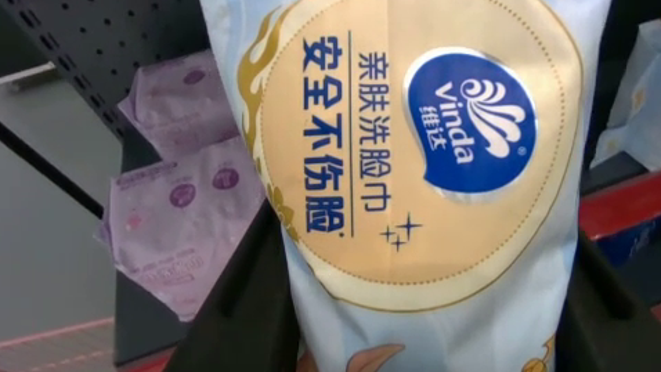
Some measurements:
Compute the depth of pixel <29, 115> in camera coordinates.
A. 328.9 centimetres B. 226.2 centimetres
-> B.
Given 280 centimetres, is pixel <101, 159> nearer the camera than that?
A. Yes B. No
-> A.
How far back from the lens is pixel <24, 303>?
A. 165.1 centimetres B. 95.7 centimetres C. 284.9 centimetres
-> A.
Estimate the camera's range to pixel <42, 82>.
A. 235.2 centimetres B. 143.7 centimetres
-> A.
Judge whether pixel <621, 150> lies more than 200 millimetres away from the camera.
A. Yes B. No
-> A.
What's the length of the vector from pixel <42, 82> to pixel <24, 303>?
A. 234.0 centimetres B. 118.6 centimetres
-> B.
